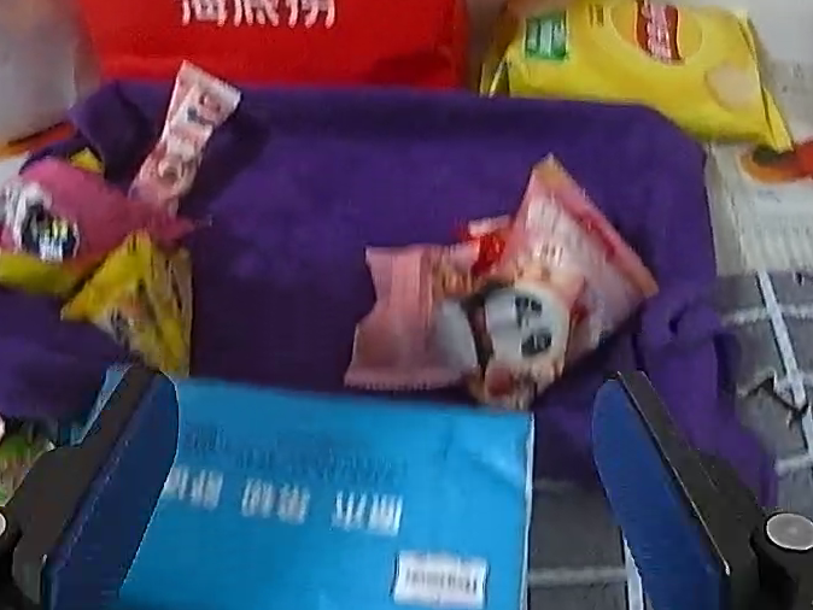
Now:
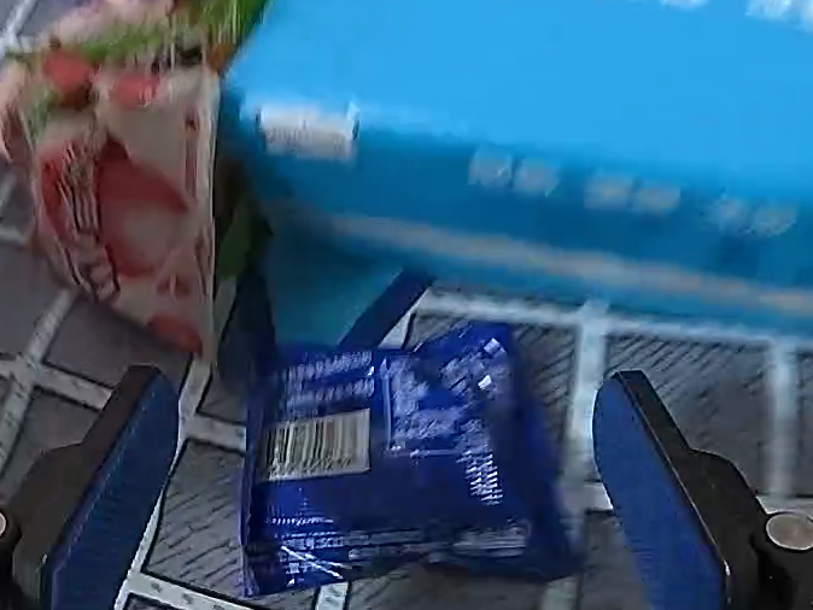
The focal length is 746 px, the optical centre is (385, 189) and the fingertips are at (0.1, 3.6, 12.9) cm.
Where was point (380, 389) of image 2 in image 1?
out of view
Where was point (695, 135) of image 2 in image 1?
[291, 607]
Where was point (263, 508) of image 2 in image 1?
out of view
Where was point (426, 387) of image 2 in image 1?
out of view
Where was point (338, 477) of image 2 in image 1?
out of view
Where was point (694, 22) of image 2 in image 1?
[296, 532]
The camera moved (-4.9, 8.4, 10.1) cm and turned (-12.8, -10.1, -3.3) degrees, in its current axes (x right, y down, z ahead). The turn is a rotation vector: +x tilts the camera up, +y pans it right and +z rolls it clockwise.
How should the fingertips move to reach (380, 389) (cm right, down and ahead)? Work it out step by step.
Same point in image 1: out of view, so can't triangulate
Depth ≈ 14.0 cm
Right of the camera = (x - centre x) × depth / focal length = (380 - 385) × 14.0 / 746 = -0.1 cm
Down from the camera = (y - centre y) × depth / focal length = (389 - 189) × 14.0 / 746 = 3.8 cm
Offset = (right, down, depth) - fingertips = (-0.1, 3.8, 14.0) - (0.1, 3.6, 12.9) = (-0.2, 0.2, 1.1) cm
Between the fingers? maybe
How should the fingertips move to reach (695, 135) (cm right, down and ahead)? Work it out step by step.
Same point in image 1: (291, 607)
Lens distortion: too large to triangulate
Depth ≈ 11.2 cm
Right of the camera ≈ 5.0 cm
Down from the camera ≈ -0.9 cm
Offset = (right, down, depth) - fingertips = (5.0, -0.9, 11.2) - (0.1, 3.6, 12.9) = (4.9, -4.5, -1.7) cm
Between the fingers? no
